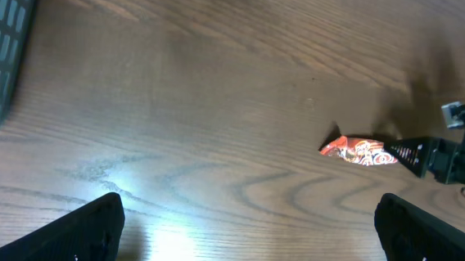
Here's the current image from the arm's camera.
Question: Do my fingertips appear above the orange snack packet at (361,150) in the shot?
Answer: no

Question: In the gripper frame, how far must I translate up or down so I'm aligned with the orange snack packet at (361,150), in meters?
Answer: down by 0.190

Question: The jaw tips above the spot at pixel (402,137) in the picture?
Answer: no

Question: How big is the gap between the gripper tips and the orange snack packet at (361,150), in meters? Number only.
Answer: 0.422

